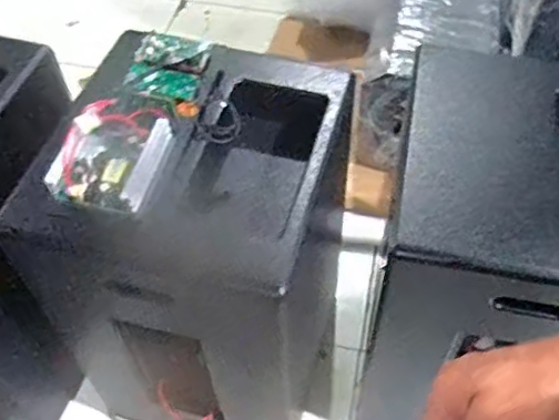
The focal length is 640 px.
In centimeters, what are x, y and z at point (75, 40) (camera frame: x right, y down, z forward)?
(-65.3, -54.7, 210.1)

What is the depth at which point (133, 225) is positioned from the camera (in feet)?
2.779

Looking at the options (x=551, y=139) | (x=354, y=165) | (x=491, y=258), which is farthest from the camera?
(x=354, y=165)

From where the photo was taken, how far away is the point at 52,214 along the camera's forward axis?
846mm

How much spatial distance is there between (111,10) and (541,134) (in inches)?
62.50

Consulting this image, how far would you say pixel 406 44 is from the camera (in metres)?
1.542

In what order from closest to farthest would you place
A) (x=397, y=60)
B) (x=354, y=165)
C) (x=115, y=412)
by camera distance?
(x=115, y=412) < (x=397, y=60) < (x=354, y=165)

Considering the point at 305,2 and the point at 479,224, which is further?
the point at 305,2

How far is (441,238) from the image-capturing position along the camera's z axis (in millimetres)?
846

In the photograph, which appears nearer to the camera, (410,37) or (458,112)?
(458,112)

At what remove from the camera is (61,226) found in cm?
85.1

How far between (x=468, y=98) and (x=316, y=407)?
75.3 cm

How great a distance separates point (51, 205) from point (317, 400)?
30.44 inches

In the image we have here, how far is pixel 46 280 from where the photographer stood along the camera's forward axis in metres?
0.914

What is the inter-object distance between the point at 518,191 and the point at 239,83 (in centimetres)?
44.3

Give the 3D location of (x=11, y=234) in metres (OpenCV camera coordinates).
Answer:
(-0.349, 0.032, 0.862)

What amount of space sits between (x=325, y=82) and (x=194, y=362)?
0.488m

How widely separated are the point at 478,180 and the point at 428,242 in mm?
125

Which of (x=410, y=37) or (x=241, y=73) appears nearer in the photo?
(x=241, y=73)

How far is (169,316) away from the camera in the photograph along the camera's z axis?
934 mm

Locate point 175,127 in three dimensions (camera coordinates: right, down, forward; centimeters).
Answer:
(-14.2, -11.4, 89.5)

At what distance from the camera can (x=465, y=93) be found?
97.1 cm

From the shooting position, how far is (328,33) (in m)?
2.062
